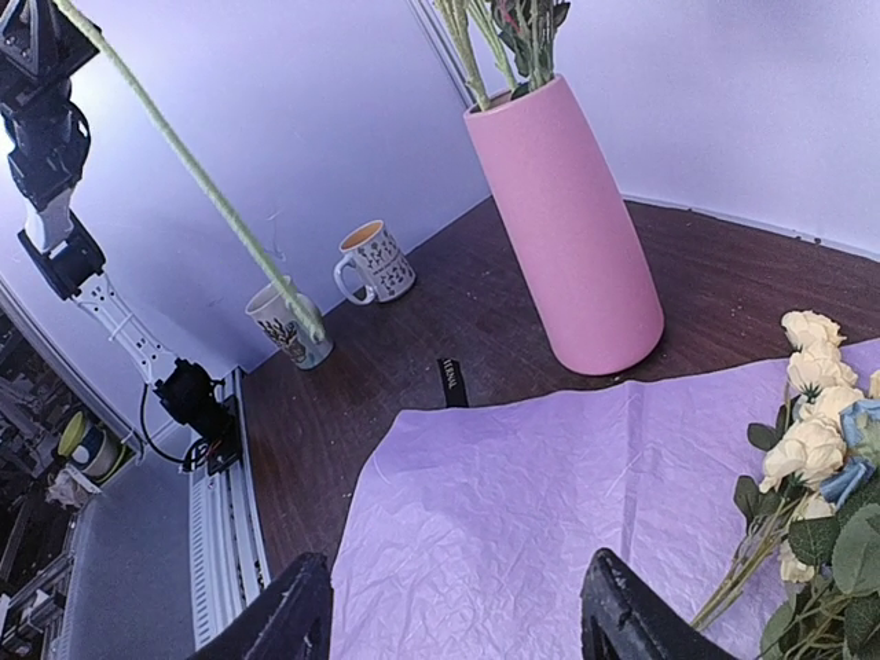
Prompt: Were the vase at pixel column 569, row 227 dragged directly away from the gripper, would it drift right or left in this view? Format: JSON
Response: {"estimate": "right"}

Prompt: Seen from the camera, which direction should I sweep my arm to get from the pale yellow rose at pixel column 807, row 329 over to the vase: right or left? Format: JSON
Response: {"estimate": "left"}

